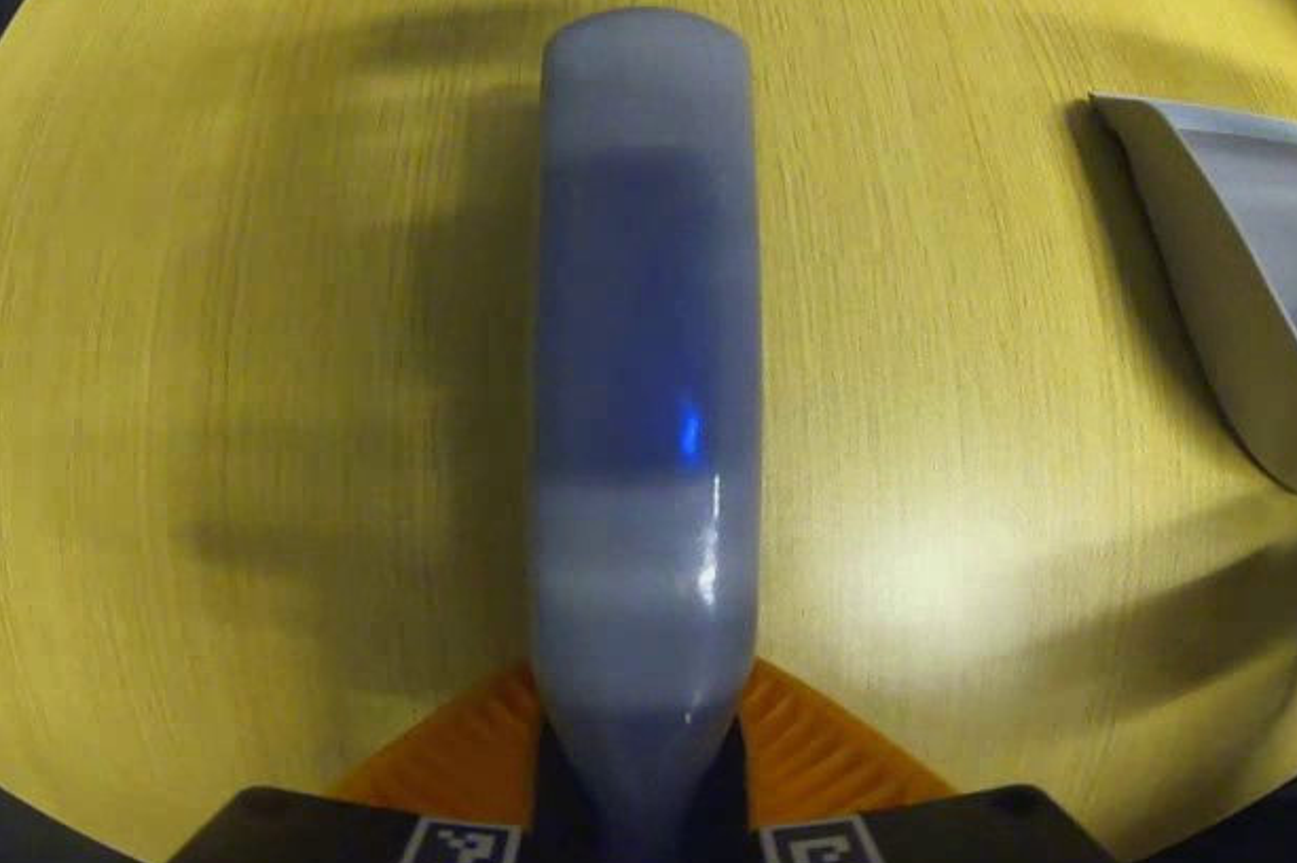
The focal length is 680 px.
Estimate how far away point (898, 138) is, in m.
0.157
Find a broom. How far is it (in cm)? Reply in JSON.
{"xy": [644, 375], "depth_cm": 9.5}
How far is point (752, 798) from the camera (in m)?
0.074
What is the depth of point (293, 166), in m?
0.158
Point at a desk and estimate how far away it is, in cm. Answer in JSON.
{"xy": [240, 273], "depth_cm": 15.3}
